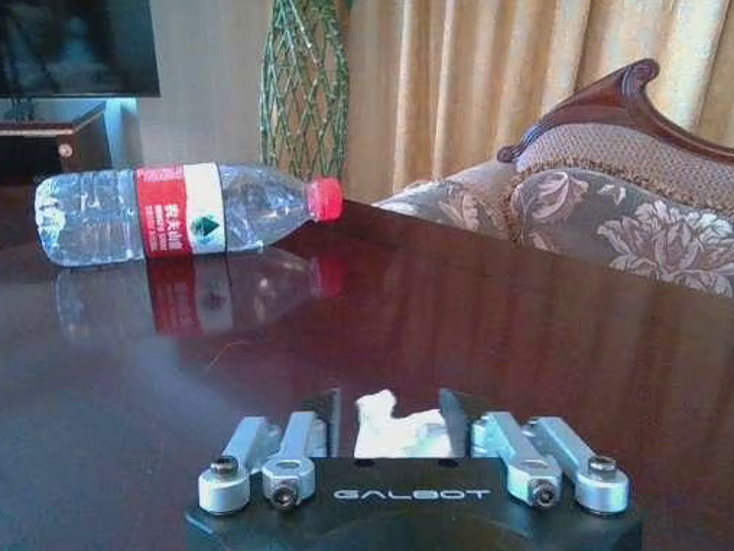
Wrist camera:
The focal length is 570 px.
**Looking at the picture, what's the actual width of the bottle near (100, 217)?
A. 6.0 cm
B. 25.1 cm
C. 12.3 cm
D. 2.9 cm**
A.

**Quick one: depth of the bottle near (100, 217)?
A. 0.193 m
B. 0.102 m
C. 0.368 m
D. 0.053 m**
C.

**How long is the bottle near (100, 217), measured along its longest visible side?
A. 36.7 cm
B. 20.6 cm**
B.

